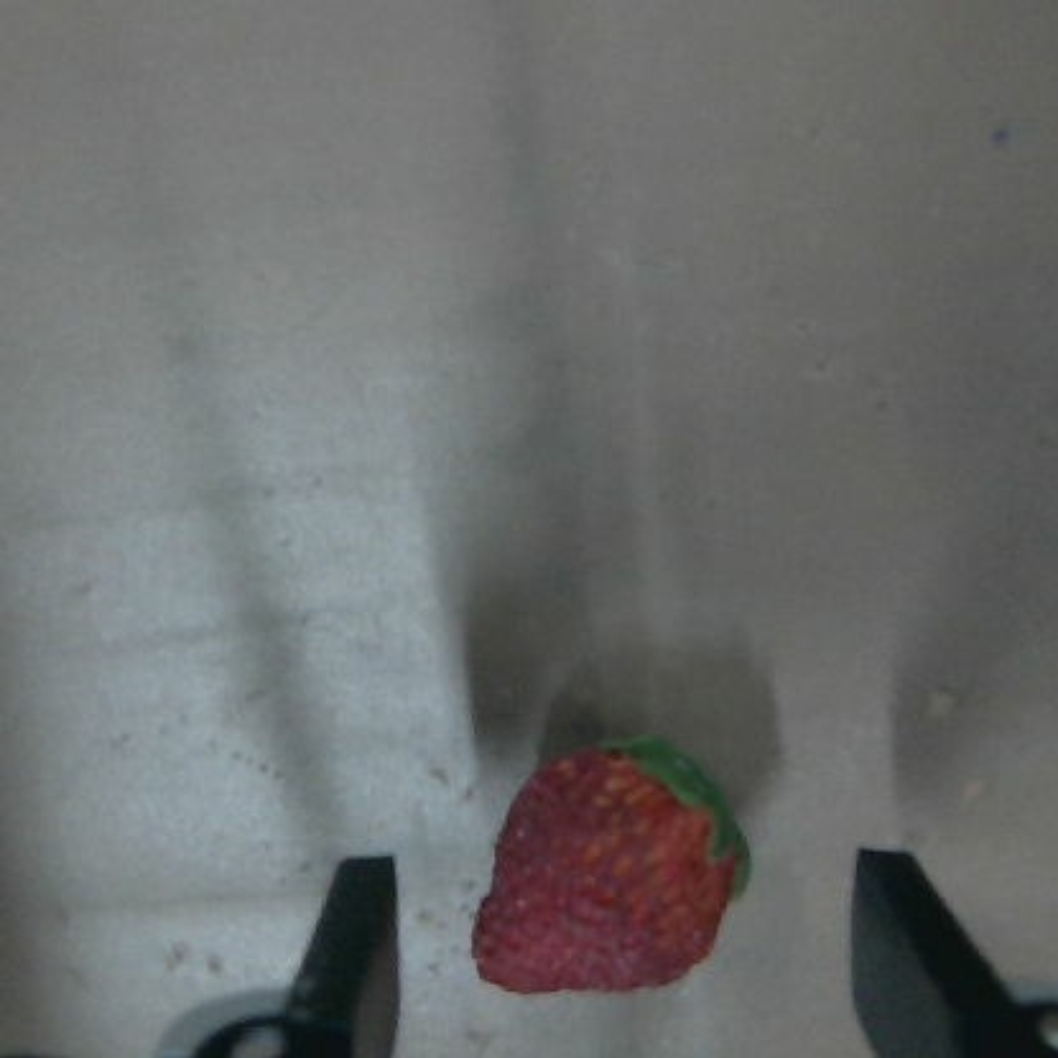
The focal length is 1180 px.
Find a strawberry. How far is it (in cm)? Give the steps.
Position in the image: (623, 860)
Edges: (496, 868), (748, 861)
Size in pixels = √((748 - 496)² + (868 - 861)²) = 252 px
Real size ≈ 3.7 cm
Distance = focal length × real size / size in pixels = 1180 × 3.7 / 252 = 17.3 cm
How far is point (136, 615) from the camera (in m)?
0.185
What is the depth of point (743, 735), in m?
0.182
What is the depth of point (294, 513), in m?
0.180
